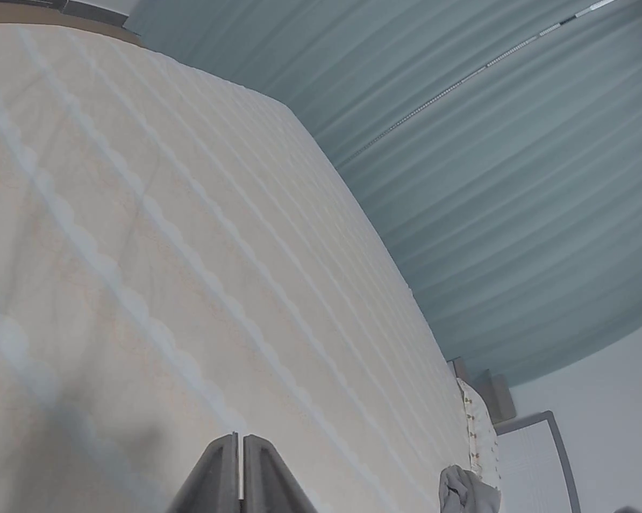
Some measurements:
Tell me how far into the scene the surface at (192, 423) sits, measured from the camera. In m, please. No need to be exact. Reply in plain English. From the lens, the surface at (192, 423) is about 0.14 m away.
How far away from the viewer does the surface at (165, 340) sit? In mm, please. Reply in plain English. The z-distance from the camera to the surface at (165, 340) is 160 mm.
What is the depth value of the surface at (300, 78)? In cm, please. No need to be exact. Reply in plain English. From the lens, the surface at (300, 78) is about 129 cm away.
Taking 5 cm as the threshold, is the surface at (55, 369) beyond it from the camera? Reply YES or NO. YES.
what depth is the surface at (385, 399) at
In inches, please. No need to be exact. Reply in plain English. In camera coordinates, the surface at (385, 399) has a depth of 17 in.
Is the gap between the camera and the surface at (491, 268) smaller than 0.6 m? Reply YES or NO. NO.
